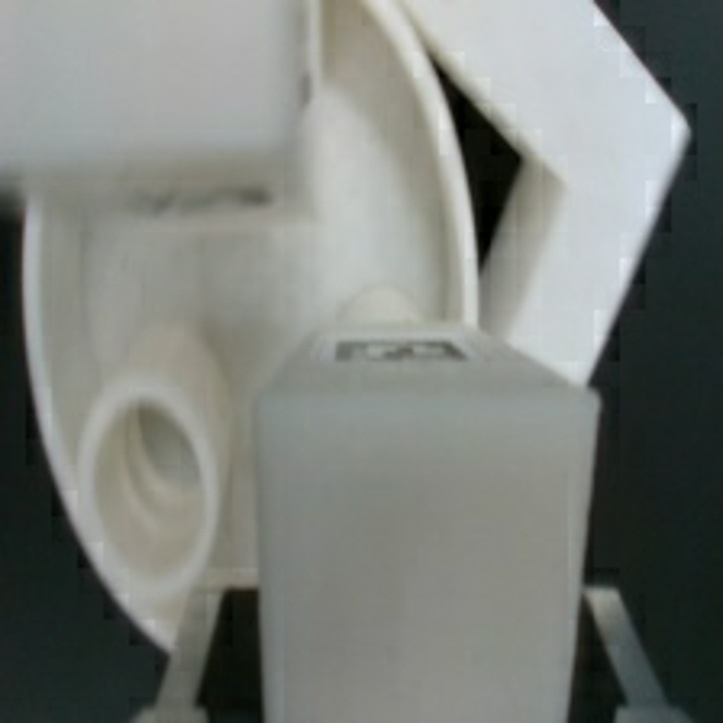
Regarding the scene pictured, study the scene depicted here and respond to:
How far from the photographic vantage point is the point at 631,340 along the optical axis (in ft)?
0.508

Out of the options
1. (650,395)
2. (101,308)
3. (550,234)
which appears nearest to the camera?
(550,234)

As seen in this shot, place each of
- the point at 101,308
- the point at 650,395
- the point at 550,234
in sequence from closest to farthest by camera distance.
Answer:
the point at 550,234 → the point at 101,308 → the point at 650,395

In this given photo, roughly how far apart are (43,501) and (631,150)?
0.555ft

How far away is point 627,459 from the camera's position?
0.162 m

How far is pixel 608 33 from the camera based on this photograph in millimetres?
110

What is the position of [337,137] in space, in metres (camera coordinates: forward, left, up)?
(0.133, 0.008, 0.032)

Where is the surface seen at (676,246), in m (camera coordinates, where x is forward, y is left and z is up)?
(0.151, -0.091, 0.018)

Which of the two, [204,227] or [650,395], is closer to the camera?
[204,227]

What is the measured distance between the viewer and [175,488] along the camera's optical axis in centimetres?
14.6

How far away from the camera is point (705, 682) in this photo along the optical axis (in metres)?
0.178

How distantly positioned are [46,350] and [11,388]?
36mm

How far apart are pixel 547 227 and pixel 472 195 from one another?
0.097ft

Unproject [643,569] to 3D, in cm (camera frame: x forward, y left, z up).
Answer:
(16.9, -9.2, -4.0)

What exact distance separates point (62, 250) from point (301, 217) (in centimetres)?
5.9

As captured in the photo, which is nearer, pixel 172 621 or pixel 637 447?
pixel 172 621

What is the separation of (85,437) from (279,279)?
0.175 feet

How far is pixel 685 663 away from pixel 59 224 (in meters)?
0.208

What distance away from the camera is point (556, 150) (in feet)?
0.371

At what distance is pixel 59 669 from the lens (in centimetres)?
16.4

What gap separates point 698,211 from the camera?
14.9cm

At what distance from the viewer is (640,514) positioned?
0.166 meters

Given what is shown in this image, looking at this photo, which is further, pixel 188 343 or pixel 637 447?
pixel 637 447
